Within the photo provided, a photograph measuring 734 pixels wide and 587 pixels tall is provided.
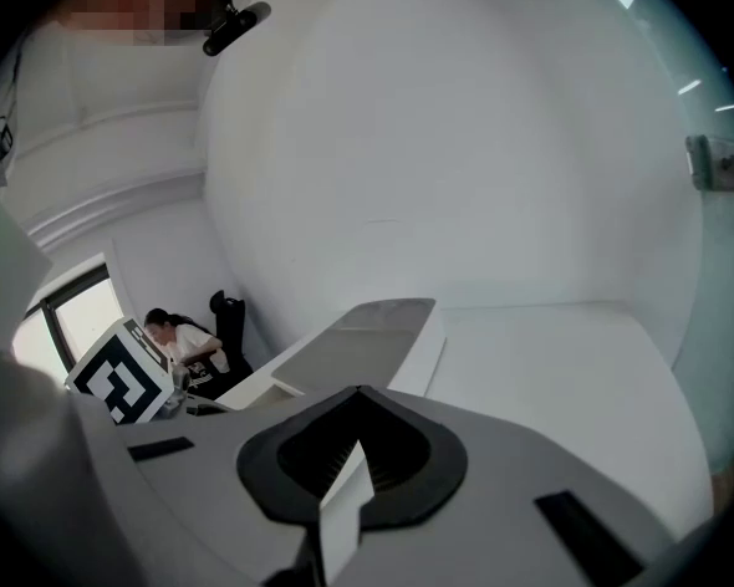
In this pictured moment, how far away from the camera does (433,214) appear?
0.374 m

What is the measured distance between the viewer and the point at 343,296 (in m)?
0.661

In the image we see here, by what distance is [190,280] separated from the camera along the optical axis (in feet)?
4.184

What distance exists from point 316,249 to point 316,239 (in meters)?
0.037

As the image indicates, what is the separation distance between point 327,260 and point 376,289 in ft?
0.671

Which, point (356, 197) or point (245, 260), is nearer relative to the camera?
point (356, 197)

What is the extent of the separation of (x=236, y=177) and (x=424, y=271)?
1.066m

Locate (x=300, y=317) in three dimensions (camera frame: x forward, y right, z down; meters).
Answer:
(0.945, -0.349, 0.127)

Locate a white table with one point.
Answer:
[556, 363]

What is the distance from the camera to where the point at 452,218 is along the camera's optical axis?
0.355m

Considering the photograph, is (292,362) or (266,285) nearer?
(292,362)

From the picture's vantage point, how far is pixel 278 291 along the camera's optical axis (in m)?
0.988

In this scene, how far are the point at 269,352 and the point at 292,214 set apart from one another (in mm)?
1651

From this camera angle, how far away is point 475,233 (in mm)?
340

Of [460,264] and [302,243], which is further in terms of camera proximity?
[302,243]

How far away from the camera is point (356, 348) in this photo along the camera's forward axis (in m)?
0.271

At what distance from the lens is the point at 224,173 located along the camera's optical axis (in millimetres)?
866

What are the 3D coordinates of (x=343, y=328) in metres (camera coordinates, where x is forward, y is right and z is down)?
(0.356, -0.044, 0.069)
